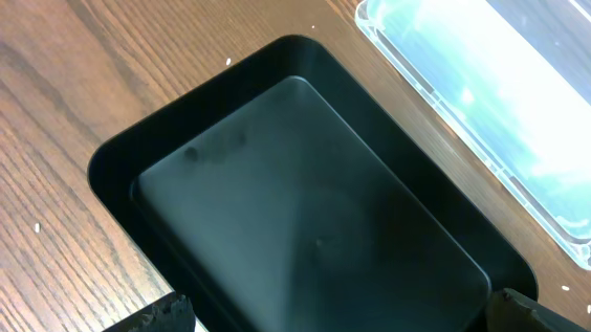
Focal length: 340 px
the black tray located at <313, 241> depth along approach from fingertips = 14.1cm.
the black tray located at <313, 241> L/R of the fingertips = Left.
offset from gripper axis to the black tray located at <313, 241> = Left by 1.7cm, down by 7.5cm.
